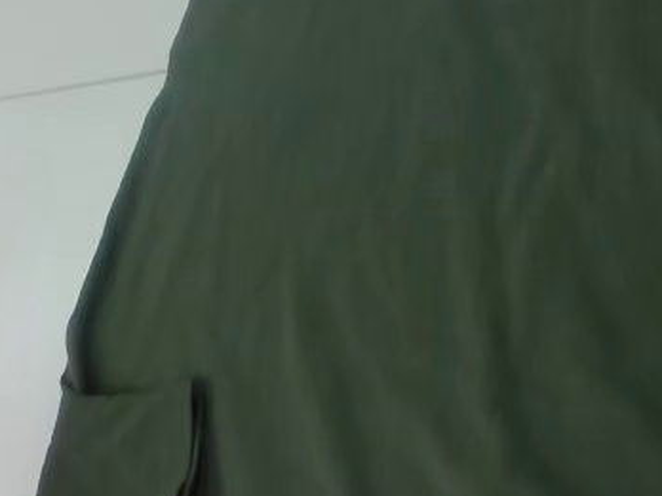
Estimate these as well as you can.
Estimate how far from the lens the point at 573,59 is. Use inches.
~17.4 in.

In this image, is the point at 244,162 over 50 in away from the camera? (Y/N)
N.

Along the viewing direction, how far away is the point at 316,54? Use inches.
~21.6 in.

I'm trying to figure out if the point at 379,267 or the point at 295,71 is closer to the camera. Which?
The point at 379,267.

